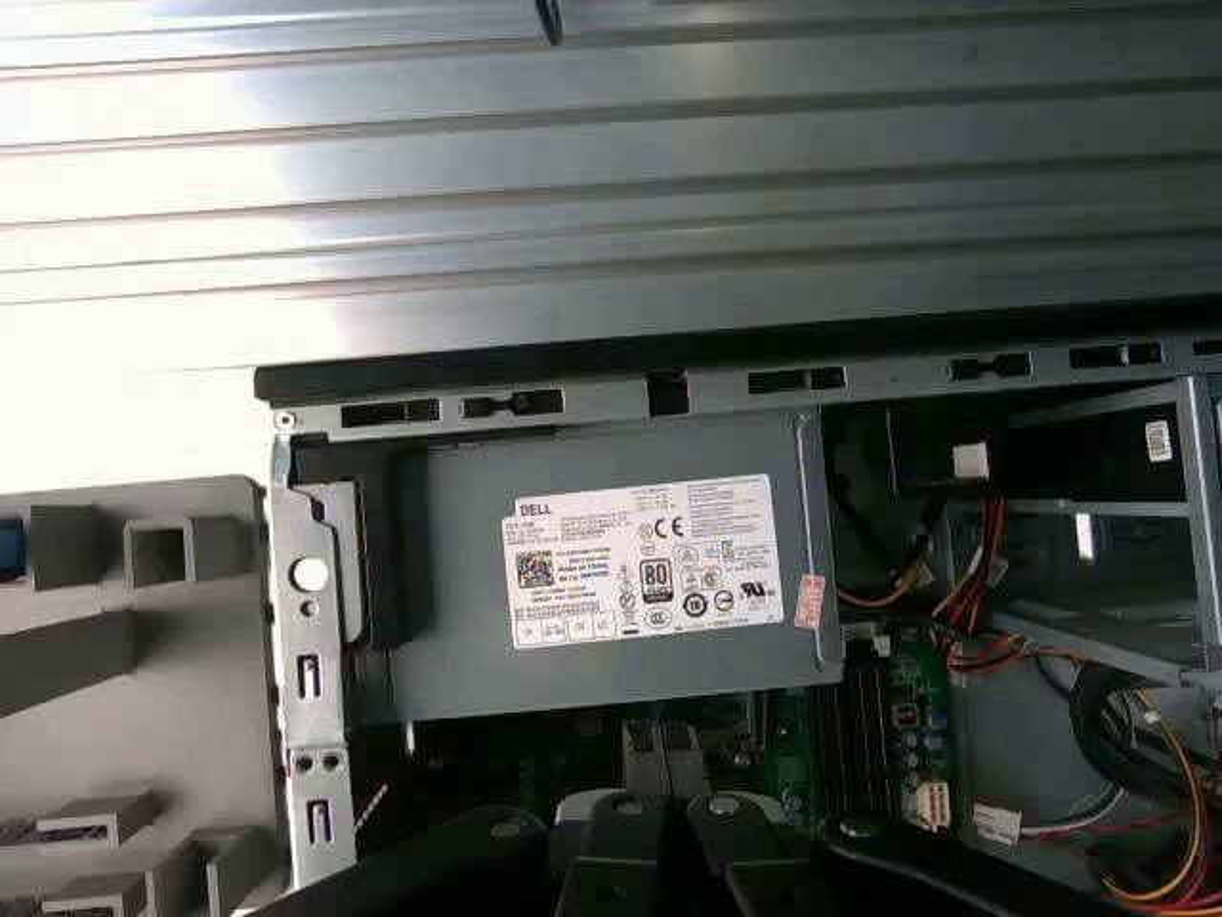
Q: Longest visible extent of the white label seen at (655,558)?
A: 7.7 centimeters
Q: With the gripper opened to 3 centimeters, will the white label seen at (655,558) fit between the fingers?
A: Nope
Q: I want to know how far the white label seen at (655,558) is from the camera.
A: 21.5 centimeters
